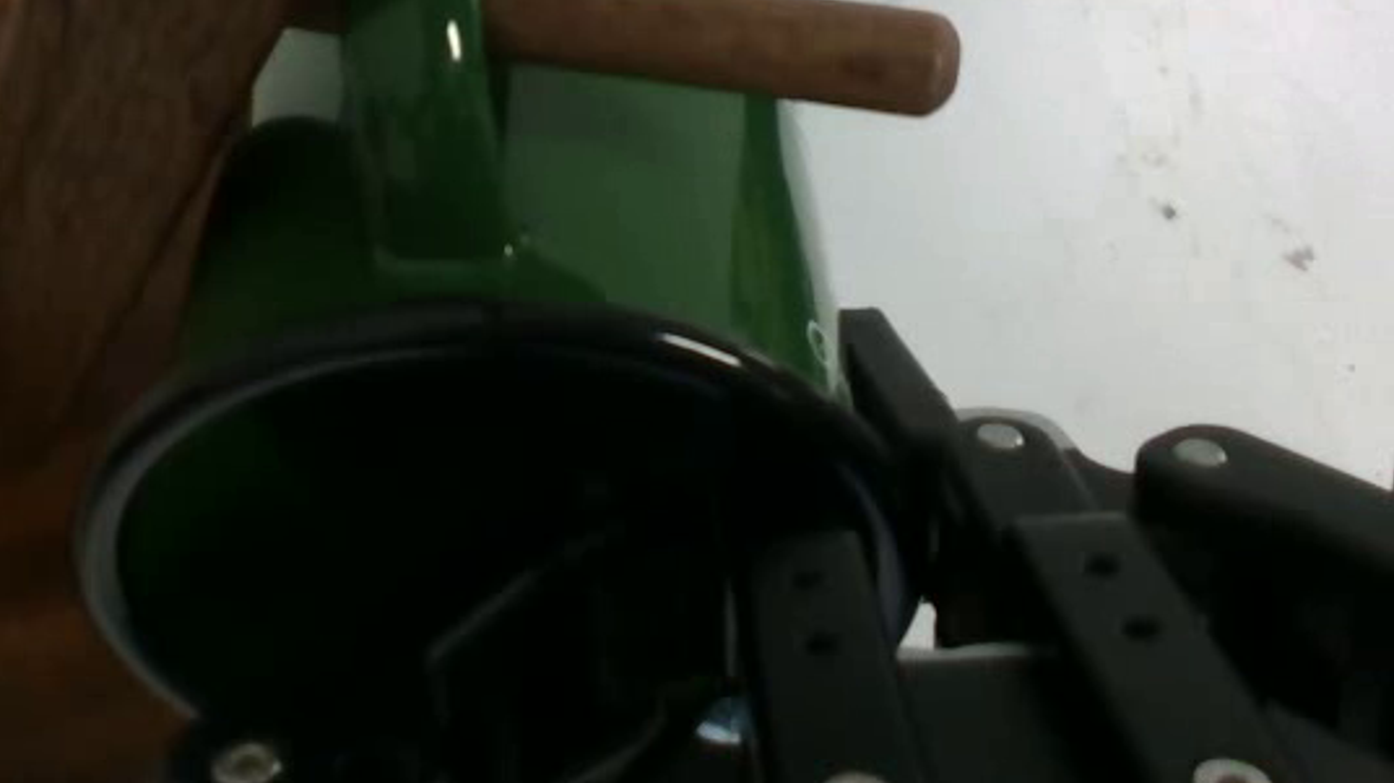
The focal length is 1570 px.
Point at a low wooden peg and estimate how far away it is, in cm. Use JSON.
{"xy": [747, 42], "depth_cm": 15.6}
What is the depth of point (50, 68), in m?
0.174
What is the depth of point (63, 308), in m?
0.212
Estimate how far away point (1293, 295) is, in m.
0.443
